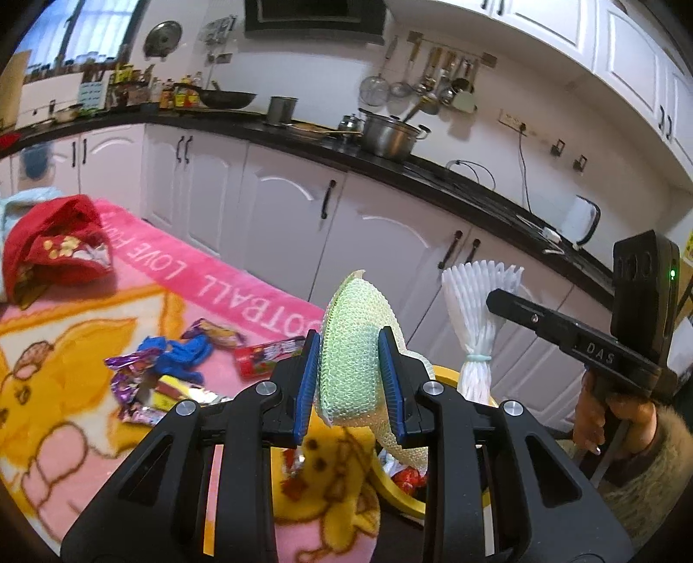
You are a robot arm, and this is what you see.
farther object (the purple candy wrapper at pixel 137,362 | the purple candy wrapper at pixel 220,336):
the purple candy wrapper at pixel 220,336
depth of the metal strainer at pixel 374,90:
105.1 centimeters
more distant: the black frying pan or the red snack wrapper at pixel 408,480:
the black frying pan
